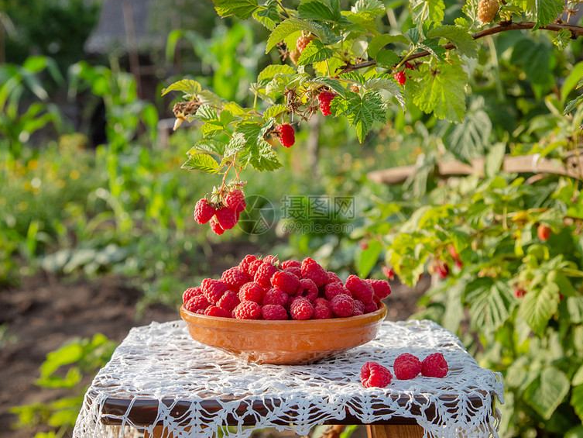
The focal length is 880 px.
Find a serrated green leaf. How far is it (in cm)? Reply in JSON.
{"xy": [293, 28], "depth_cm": 62.9}
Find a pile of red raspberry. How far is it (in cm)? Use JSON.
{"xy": [285, 292], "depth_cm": 70.9}
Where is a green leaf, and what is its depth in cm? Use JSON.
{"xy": [470, 133], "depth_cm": 106.8}
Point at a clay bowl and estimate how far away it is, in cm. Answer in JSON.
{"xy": [284, 336], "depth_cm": 68.4}
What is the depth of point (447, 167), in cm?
122.9
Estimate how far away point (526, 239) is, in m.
0.911
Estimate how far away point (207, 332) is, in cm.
70.2
